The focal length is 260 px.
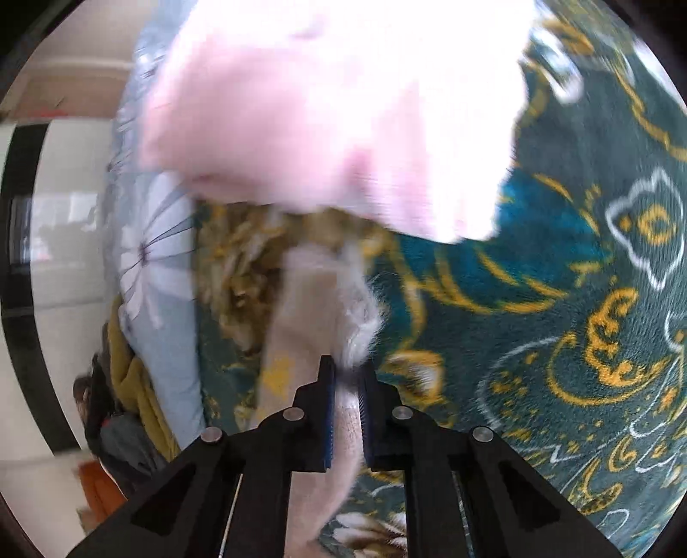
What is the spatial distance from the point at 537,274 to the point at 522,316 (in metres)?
0.022

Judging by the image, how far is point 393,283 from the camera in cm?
14.2

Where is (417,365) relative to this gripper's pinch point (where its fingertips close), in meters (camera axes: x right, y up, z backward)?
(0.041, -0.004, -0.011)

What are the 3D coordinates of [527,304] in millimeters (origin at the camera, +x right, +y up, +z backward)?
(89, -6, -104)

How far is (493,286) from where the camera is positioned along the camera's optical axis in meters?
0.113

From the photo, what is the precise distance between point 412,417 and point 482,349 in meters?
0.067

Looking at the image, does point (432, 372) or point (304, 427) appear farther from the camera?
point (432, 372)

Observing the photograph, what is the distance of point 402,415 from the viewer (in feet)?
0.252

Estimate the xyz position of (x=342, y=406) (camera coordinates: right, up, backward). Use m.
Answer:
(0.001, -0.055, -0.119)

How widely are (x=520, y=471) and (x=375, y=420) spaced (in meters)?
0.050

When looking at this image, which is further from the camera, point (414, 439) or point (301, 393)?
point (301, 393)

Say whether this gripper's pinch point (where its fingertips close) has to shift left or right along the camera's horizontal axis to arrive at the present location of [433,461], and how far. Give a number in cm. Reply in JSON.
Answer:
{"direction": "right", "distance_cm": 2.3}

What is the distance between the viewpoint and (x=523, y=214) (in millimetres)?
99

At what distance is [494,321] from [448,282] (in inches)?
1.24

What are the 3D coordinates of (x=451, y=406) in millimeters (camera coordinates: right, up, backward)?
(63, -65, -132)

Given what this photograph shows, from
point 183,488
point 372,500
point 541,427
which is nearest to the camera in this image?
point 183,488

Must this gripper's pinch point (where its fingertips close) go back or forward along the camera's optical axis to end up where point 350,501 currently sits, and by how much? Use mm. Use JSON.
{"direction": "forward", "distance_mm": 67}

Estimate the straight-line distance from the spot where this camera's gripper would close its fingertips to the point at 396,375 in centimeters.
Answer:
3.8

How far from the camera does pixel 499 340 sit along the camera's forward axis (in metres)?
0.114

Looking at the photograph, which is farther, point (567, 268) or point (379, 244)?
point (379, 244)

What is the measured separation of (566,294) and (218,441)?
0.154 m

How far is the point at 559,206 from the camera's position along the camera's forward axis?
0.290ft

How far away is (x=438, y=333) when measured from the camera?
0.431 feet

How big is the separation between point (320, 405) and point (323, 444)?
0.018 m

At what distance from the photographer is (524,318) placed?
106mm

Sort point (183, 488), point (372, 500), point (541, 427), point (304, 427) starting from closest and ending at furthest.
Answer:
point (183, 488)
point (304, 427)
point (541, 427)
point (372, 500)

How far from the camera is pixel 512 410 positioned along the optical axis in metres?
0.112
